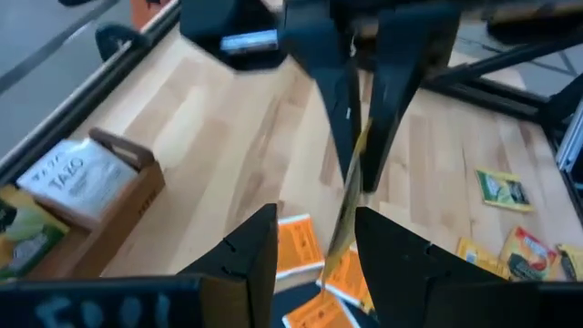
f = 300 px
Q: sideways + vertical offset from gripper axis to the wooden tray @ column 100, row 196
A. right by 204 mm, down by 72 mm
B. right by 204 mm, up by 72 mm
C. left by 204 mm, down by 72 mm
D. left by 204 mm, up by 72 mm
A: C. left by 204 mm, down by 72 mm
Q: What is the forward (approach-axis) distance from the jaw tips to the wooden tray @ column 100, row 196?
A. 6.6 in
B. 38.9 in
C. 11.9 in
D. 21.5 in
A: A. 6.6 in
